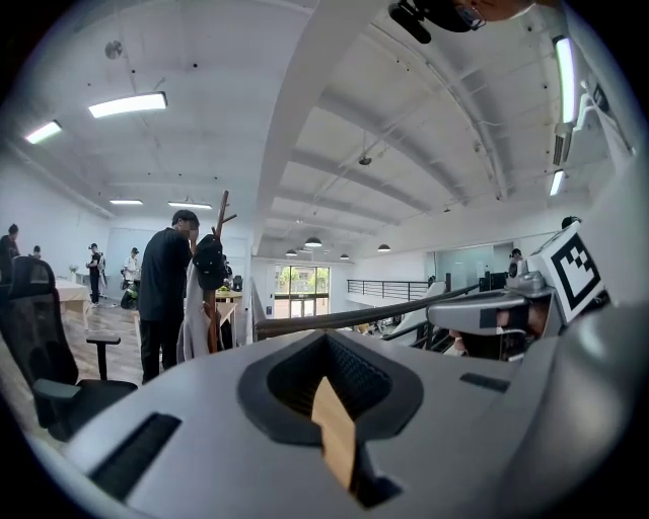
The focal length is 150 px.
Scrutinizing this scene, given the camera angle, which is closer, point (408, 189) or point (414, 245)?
point (408, 189)

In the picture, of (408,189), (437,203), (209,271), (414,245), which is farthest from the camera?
(414,245)

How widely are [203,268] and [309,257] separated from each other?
235.22 inches

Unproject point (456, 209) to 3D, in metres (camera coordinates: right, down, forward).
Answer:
(4.829, -1.719, 4.380)

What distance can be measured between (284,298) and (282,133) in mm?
6003

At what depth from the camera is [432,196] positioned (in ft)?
13.228

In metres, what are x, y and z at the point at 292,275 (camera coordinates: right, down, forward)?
(-1.310, 0.785, 6.304)

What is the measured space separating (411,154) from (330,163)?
5.572 ft

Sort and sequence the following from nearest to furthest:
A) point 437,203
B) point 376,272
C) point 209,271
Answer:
point 209,271, point 437,203, point 376,272

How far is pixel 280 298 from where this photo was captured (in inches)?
238.13

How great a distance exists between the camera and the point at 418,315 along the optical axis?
11.303ft

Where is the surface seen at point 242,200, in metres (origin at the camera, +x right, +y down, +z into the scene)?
(-2.625, -1.836, 4.463)

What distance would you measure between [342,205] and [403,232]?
291.1cm

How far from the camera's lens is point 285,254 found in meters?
6.414

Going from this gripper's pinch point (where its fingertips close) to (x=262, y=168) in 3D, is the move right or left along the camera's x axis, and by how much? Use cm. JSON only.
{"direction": "left", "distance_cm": 54.2}

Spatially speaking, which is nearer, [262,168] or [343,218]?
[262,168]

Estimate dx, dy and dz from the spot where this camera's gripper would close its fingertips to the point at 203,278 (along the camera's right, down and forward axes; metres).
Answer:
(-0.614, 0.056, 0.539)

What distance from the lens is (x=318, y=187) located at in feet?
13.121

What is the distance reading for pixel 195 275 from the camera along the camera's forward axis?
2.136ft

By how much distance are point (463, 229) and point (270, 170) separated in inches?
243.12

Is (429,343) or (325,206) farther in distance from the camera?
(325,206)

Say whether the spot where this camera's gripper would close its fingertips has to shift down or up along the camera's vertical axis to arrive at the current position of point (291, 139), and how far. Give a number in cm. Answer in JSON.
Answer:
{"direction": "up", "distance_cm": 85.5}

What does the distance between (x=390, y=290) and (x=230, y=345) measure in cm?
583.5

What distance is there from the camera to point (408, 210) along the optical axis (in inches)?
202.11

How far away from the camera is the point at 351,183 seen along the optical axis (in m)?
3.793

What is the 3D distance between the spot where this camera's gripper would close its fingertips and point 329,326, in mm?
736

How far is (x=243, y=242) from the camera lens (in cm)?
488.4
